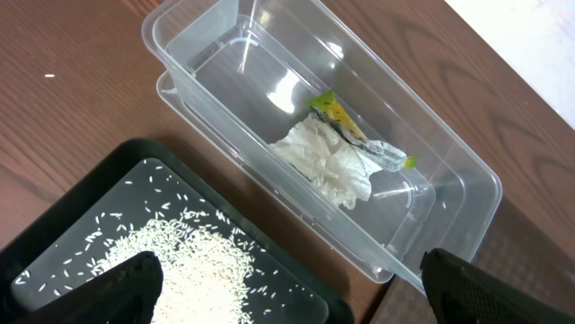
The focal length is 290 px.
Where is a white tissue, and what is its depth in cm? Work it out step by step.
Location: (328, 160)
Edge pixels: (292, 129), (369, 196)
Span in the image = √((369 − 292)² + (196 − 129)²) = 102 px
Physical span ≈ 10.5 cm
Depth = focal length × physical span / span in the image = 290 × 10.5 / 102 = 29.9 cm
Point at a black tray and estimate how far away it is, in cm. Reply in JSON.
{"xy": [304, 301], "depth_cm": 30.1}
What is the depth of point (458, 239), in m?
0.267
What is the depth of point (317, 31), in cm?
27.8
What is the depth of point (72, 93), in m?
0.283
